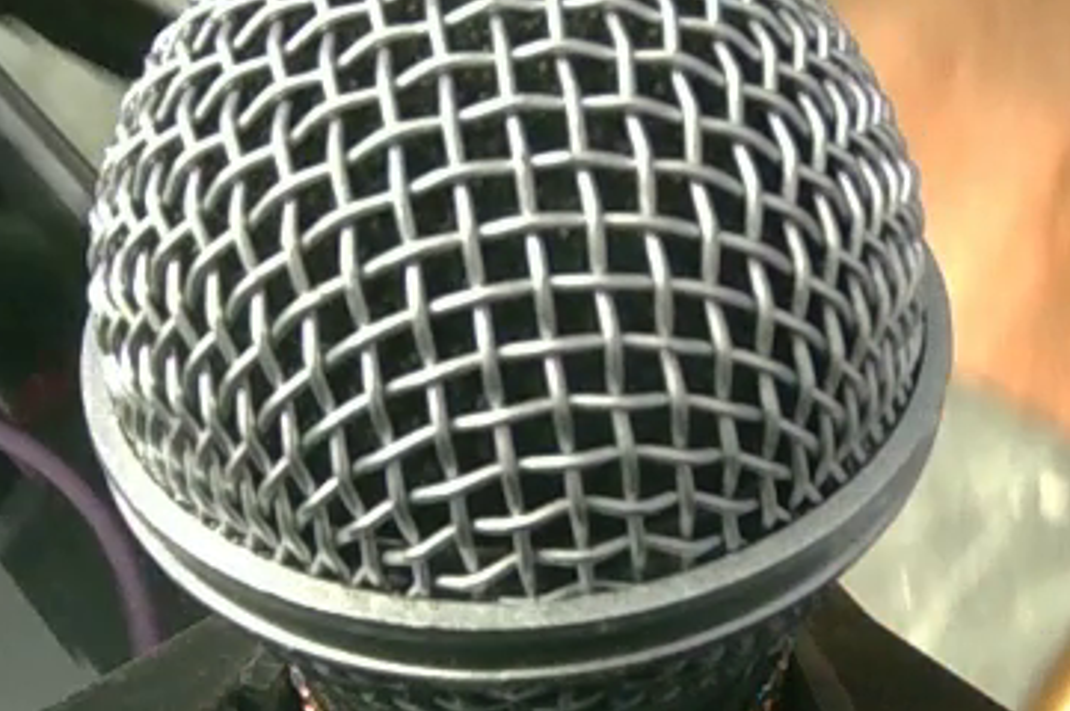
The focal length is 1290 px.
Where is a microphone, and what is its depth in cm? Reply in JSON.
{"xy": [505, 226], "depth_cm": 6.1}
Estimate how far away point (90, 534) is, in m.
0.47
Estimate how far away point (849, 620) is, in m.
0.10
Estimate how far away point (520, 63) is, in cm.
6.2
